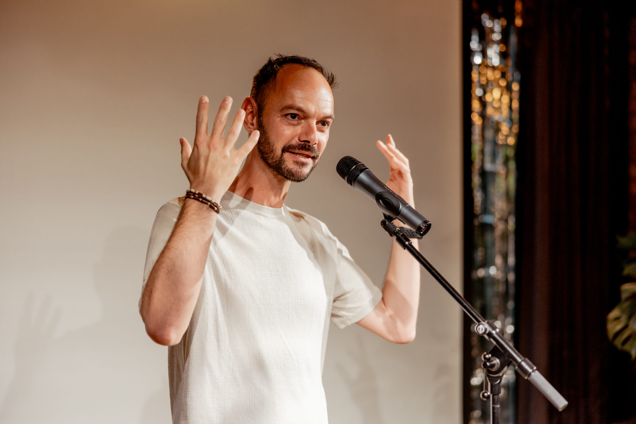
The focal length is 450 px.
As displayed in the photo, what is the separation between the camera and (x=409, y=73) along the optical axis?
7.78 feet

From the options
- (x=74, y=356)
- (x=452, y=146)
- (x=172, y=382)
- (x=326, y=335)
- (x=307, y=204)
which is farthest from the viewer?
(x=452, y=146)

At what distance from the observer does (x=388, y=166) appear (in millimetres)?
2244

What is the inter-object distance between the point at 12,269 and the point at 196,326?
95 centimetres

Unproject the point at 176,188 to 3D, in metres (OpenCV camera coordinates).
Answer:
(-0.57, -0.10, 1.81)

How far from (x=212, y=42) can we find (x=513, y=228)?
6.64 ft

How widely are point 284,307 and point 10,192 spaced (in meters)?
1.13

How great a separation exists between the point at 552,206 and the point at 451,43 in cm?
115

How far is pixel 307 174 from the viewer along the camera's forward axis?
122 cm

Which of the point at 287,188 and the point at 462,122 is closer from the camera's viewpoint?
the point at 287,188

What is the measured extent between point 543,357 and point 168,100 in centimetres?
244

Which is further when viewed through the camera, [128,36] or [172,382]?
[128,36]

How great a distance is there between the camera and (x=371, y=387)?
7.15 feet

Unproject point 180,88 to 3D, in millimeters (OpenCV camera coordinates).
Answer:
(-555, -499, 1823)

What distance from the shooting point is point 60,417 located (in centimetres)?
161

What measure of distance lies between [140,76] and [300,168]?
0.94 m

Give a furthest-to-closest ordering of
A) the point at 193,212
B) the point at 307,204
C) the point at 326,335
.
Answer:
the point at 307,204
the point at 326,335
the point at 193,212

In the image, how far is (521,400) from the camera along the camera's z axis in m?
2.62

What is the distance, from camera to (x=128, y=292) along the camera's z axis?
171cm

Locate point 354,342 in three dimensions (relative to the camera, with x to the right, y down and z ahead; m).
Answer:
(0.17, 0.62, 2.13)

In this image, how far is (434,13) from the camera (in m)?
2.45

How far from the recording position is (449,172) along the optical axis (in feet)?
8.09

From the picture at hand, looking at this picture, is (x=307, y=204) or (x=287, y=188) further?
(x=307, y=204)
